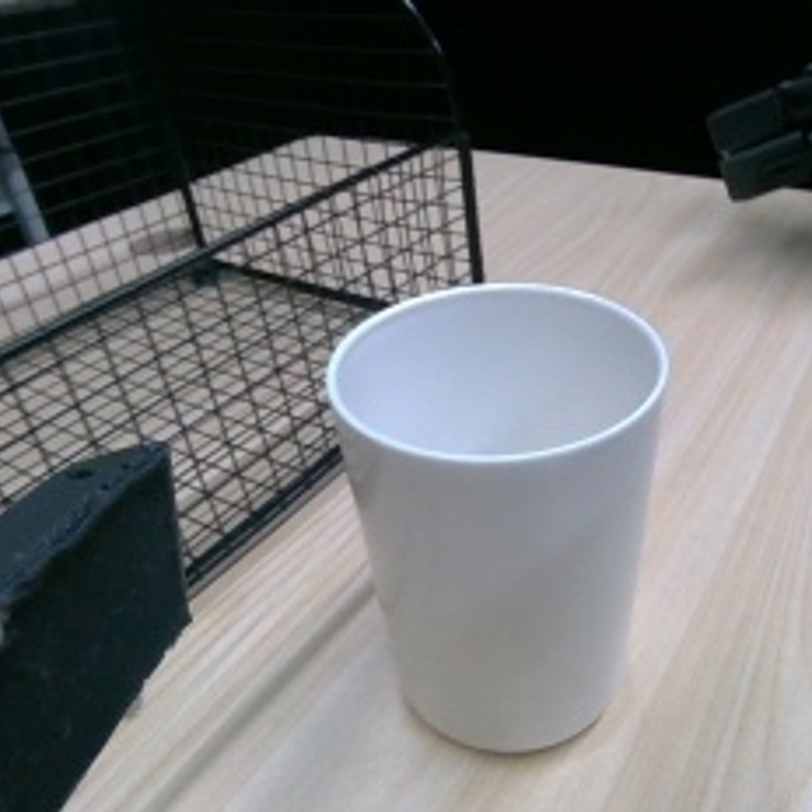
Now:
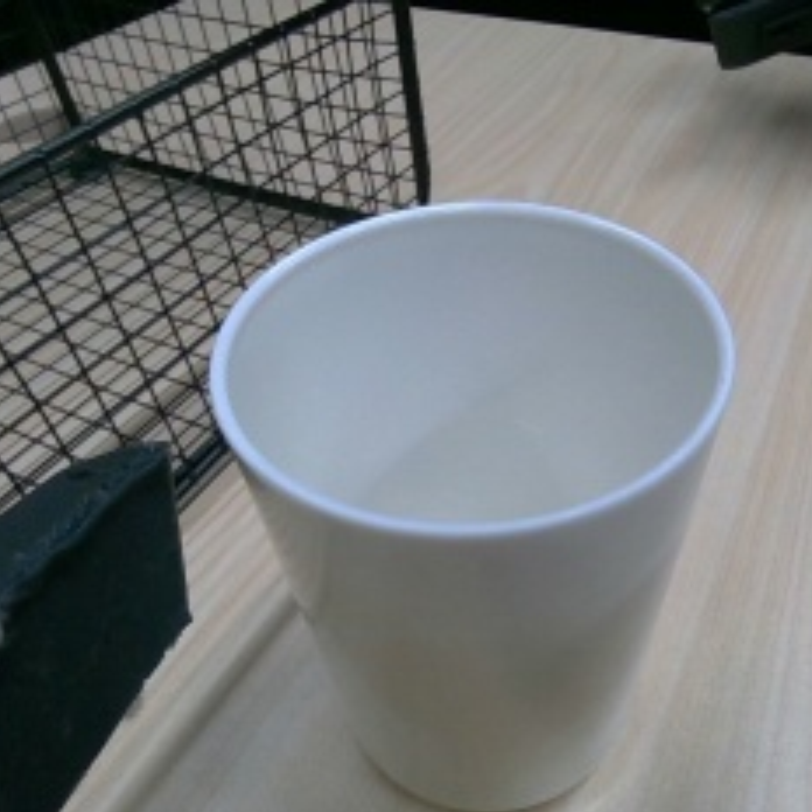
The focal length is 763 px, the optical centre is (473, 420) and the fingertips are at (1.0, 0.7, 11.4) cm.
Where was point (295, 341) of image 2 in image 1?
[374, 374]
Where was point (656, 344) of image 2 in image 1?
[630, 379]
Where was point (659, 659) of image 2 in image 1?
[649, 652]
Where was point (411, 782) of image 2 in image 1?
[446, 725]
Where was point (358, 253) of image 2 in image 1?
[424, 318]
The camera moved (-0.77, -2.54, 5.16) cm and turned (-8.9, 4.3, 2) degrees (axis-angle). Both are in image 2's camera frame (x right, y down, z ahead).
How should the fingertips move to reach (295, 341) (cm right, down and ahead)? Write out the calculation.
In image 1: (374, 374)
Lens distortion: small
Without the rotation = (374, 374) rotated by (8.9, -4.3, -2) degrees = (308, 256)
Shift in y = 256 − 341 = -85 px
Pixels from centre = 256 − 420 = -164 px
Depth = (focal length × move down − pixels from centre × move ahead) / shift = (763 × (-2.54) − (-164) × 5.16) / (-85) = (-1938.02 − (-846.24)) / (-85) = -1091.78 / (-85) = 12.8 cm
Right of the camera = (x − centre x) × depth / focal length = (295 − 473) × 12.8 / 763 = -3.0 cm
Down from the camera = (y − centre y) × depth / focal length = (341 − 420) × 12.8 / 763 = -1.3 cm
Offset = (right, down, depth) − fingertips = (-3.0, -1.3, 12.8) − (1.0, 0.7, 11.4) = (-4.0, -2.0, 1.4) cm
Between the fingers? no
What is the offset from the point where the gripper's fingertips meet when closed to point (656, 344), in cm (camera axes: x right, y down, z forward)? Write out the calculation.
In image 1: (630, 379)
Lens distortion: small
Without the rotation = (630, 379) rotated by (8.9, -4.3, -2) degrees = (570, 255)
Shift in y = 255 − 344 = -89 px
Pixels from centre = 255 − 420 = -165 px
Depth = (focal length × move down − pixels from centre × move ahead) / shift = (763 × (-2.54) − (-165) × 5.16) / (-89) = (-1938.02 − (-851.4)) / (-89) = -1086.62 / (-89) = 12.2 cm
Right of the camera = (x − centre x) × depth / focal length = (656 − 473) × 12.2 / 763 = 2.9 cm
Down from the camera = (y − centre y) × depth / focal length = (344 − 420) × 12.2 / 763 = -1.2 cm
Offset = (right, down, depth) − fingertips = (2.9, -1.2, 12.2) − (1.0, 0.7, 11.4) = (1.9, -1.9, 0.8) cm
Between the fingers? maybe
